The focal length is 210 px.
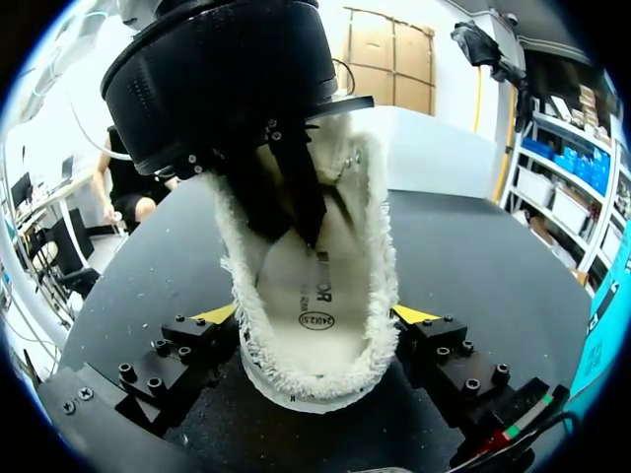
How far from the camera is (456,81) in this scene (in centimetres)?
95.3

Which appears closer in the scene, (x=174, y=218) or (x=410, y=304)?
(x=410, y=304)

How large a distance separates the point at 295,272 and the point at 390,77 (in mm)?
1587

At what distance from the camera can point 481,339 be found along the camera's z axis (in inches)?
3.90

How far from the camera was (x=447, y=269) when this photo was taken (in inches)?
6.58

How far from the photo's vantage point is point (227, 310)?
9.2 cm

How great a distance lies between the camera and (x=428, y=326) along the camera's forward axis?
0.229ft

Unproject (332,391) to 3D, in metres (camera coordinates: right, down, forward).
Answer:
(0.006, 0.060, 0.063)

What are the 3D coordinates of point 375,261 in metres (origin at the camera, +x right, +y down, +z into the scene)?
(0.026, 0.012, 0.090)

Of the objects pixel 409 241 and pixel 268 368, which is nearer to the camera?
pixel 268 368

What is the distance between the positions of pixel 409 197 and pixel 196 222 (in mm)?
313

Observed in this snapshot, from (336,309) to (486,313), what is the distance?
131 millimetres

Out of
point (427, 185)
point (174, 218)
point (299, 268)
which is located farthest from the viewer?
point (427, 185)

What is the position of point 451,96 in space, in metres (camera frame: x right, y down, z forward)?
(1.017, -1.044, 1.069)

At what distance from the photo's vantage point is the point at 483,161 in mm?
320

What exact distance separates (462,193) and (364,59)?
1.28 metres

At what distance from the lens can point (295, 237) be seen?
0.451 feet

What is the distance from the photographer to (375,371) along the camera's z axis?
2.57 inches

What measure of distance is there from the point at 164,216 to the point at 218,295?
183mm

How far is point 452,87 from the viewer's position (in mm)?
1025

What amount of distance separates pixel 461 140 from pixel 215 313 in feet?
1.45

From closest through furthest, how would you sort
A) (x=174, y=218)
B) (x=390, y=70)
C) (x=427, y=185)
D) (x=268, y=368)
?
(x=268, y=368) < (x=174, y=218) < (x=427, y=185) < (x=390, y=70)
